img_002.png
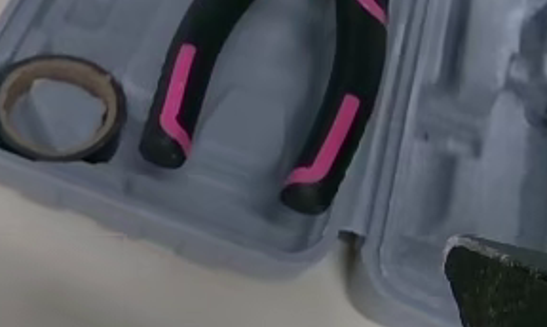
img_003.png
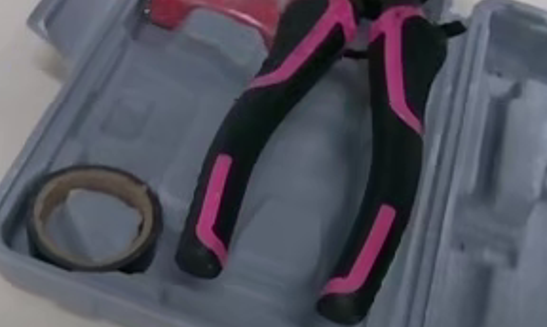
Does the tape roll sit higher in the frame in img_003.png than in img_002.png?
No
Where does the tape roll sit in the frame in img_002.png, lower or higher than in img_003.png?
Higher
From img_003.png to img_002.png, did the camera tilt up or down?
Down
